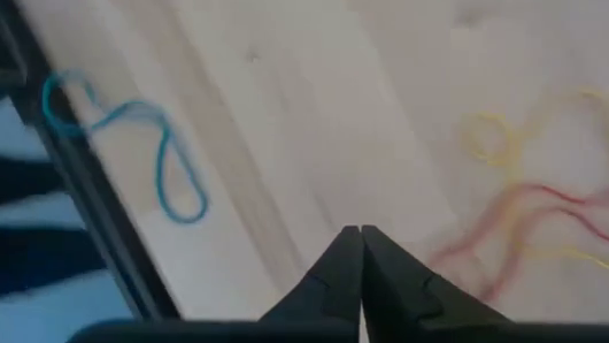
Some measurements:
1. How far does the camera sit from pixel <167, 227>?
~243 mm
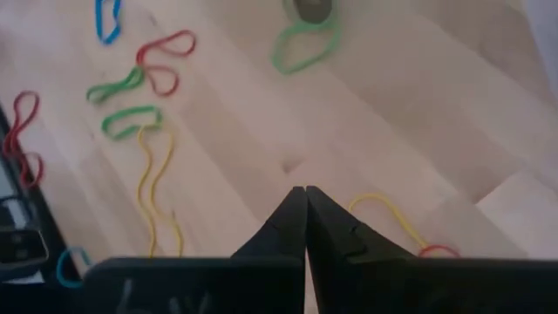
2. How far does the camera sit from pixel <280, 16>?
~292 mm
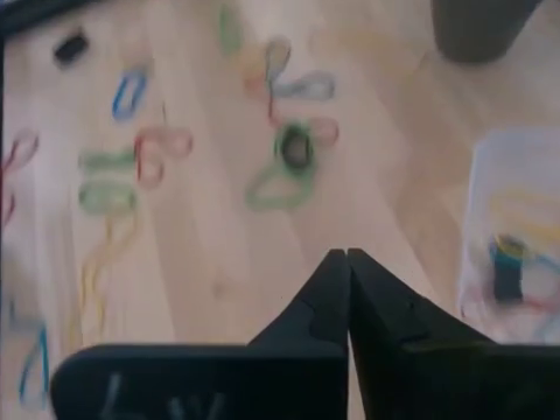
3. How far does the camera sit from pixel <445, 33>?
~384 mm
